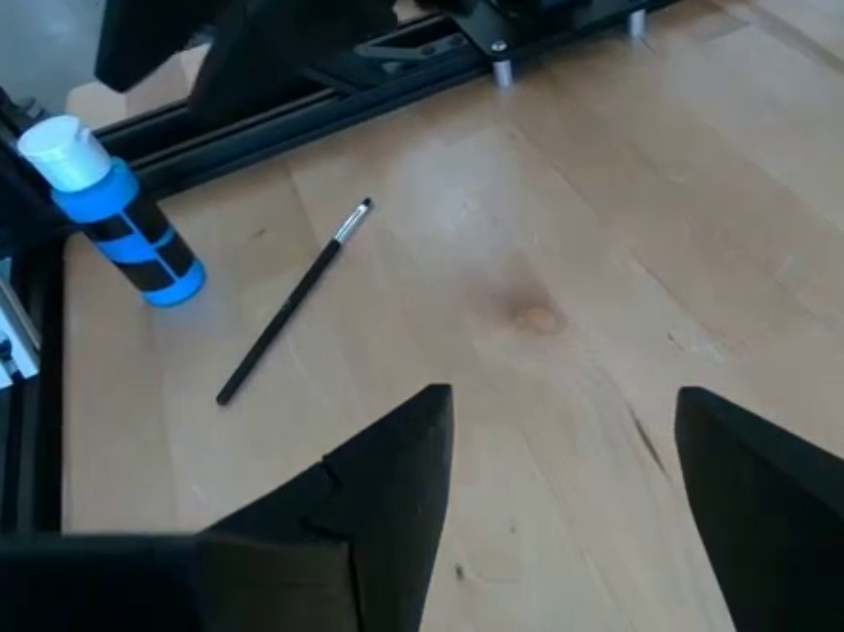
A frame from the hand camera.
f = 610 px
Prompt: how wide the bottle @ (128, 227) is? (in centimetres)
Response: About 3.2 centimetres, judging by the image.

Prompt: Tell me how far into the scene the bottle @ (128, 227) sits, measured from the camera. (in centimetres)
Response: Looks like 28.4 centimetres.

